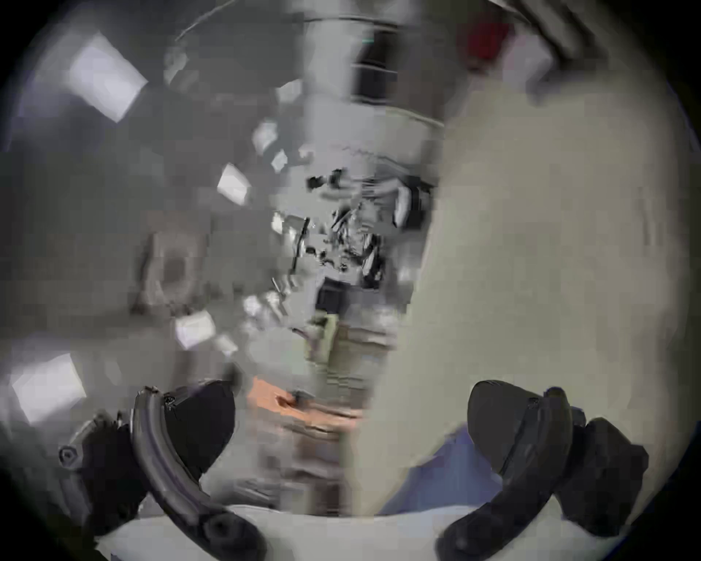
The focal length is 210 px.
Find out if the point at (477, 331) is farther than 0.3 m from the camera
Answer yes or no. yes
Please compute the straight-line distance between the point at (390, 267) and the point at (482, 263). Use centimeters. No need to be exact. Looks like 287 cm.
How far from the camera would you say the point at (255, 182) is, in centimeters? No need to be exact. Approximately 547 cm.
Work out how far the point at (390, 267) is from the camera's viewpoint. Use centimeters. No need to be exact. 339 cm or so.
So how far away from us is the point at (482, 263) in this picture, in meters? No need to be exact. 0.54 m.
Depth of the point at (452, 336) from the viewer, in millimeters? Its depth is about 576 mm.
